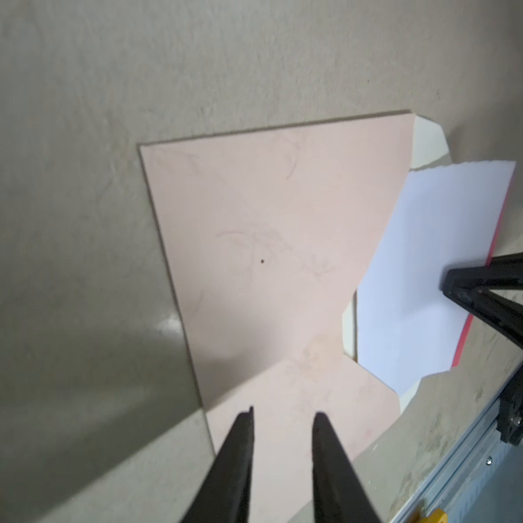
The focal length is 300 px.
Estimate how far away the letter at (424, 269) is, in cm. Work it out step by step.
Real span ≈ 11.9 cm
Opposite edges: (389, 386), (457, 164)
Span in the image = sqrt((457 - 389)^2 + (386 - 164)^2) = 232 px
Distance = focal length * real span / span in the image = 300 * 11.9 / 232 = 15.4 cm
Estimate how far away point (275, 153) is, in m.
0.10
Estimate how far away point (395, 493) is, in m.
0.21
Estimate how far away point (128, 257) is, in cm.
8.1
